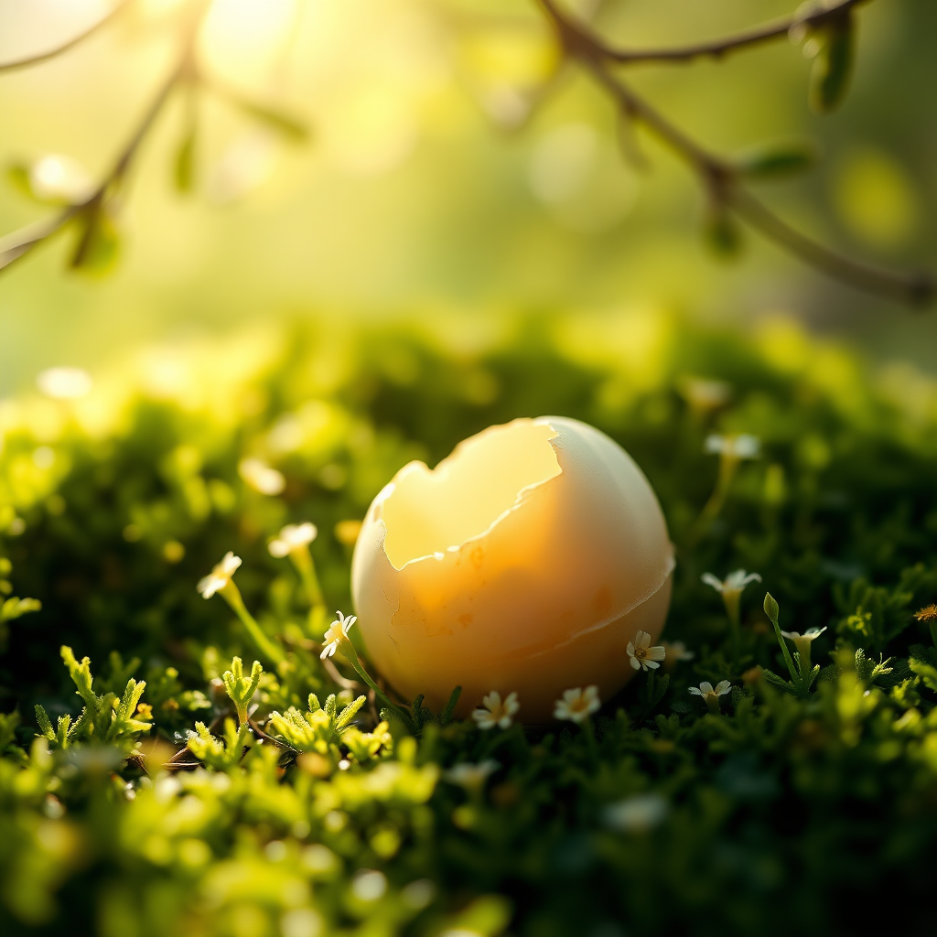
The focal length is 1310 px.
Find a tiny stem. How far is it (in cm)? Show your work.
Position in the image: (714, 500)
Endpoints: (688, 548), (735, 457)
Span in pixels = sqrt((735 - 688)**2 + (548 - 457)**2) = 102 px
Real span ~ 2.0 cm
Distance from the camera = focal length * real span / span in pixels = 1310 * 2.0 / 102 = 25.7 cm
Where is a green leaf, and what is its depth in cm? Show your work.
Position in the image: (832, 66)
Endpoints: (821, 113), (846, 14)
Span in pixels = sqrt((846 - 821)**2 + (113 - 14)**2) = 102 px
Real span ~ 1.7 cm
Distance from the camera = focal length * real span / span in pixels = 1310 * 1.7 / 102 = 21.8 cm
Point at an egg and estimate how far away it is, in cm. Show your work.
Position in the image: (511, 569)
Endpoints: (362, 630), (658, 507)
Span in pixels = sqrt((658 - 362)**2 + (630 - 507)**2) = 321 px
Real span ~ 4.8 cm
Distance from the camera = focal length * real span / span in pixels = 1310 * 4.8 / 321 = 19.6 cm
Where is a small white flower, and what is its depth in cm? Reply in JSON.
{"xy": [636, 813], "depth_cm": 15.7}
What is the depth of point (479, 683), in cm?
19.7
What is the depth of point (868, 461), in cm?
27.4
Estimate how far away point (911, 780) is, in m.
0.17
